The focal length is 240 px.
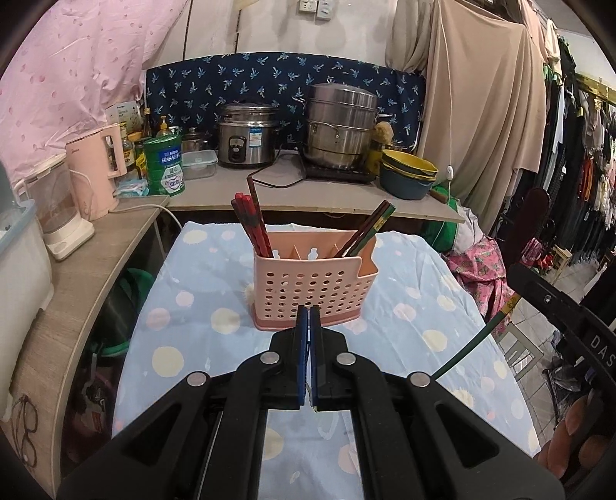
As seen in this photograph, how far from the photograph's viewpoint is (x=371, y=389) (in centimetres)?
6.1

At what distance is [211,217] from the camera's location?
0.649 m

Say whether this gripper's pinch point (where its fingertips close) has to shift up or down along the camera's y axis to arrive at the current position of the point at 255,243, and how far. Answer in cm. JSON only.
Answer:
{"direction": "up", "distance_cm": 4.1}

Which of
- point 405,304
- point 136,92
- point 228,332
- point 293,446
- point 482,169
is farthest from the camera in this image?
point 482,169

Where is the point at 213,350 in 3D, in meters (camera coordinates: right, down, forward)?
(-0.140, 0.149, 0.307)

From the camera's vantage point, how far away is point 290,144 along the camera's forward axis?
1.146 m

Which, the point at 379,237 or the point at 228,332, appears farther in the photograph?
the point at 379,237

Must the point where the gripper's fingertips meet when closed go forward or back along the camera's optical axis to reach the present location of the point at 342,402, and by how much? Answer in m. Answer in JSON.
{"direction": "back", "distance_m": 0.066}

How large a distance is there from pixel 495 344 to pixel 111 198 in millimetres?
1040

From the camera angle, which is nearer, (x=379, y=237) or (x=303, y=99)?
(x=379, y=237)

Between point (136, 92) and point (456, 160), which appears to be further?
point (456, 160)

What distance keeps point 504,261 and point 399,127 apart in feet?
2.938

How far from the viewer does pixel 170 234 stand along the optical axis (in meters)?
0.745

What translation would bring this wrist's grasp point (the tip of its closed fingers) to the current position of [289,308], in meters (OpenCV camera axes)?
(-0.028, 0.051, 0.205)

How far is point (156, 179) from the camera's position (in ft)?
1.928

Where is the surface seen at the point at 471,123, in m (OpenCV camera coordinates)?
(0.874, -0.676, 0.914)

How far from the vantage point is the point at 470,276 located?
84.8 cm

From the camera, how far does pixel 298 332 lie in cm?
9.7

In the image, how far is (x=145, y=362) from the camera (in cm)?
26.0

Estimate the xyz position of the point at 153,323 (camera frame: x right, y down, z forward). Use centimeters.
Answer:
(-25.7, 12.2, 31.5)

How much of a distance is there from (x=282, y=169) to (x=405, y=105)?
0.708m

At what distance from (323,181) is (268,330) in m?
0.646

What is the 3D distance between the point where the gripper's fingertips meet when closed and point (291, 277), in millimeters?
168

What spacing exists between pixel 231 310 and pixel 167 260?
20.3 cm

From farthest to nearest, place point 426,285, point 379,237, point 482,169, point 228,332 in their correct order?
1. point 482,169
2. point 379,237
3. point 426,285
4. point 228,332

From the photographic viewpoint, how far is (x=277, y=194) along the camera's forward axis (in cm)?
71.6
